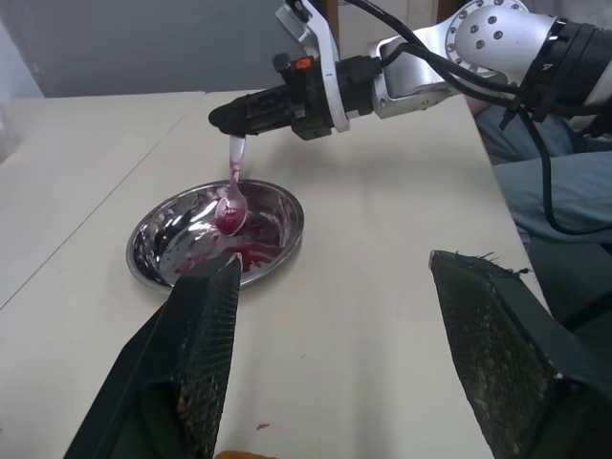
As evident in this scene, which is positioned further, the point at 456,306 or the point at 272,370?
the point at 272,370

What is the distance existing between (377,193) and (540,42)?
160 mm

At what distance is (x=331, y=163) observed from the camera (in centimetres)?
38.9

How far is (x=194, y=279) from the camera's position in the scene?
0.078 m

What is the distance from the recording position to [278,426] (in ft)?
0.643

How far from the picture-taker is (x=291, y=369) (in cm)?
22.0

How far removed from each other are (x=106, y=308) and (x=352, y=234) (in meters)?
0.192

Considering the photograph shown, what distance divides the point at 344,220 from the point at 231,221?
0.095 metres

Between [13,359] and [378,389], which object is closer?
[378,389]

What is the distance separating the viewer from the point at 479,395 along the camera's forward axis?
7.6 centimetres

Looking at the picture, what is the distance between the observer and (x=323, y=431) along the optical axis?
19.2 cm

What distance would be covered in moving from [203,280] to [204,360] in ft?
0.054

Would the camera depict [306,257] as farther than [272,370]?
Yes

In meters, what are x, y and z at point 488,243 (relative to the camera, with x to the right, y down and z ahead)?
(0.136, 0.008, 0.283)

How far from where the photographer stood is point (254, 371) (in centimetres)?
22.2

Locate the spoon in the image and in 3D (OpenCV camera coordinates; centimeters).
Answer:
[233,196], at (-6.3, -3.1, 32.7)

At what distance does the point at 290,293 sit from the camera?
265 mm

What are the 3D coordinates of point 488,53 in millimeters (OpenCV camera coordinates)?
(123, -122, 254)
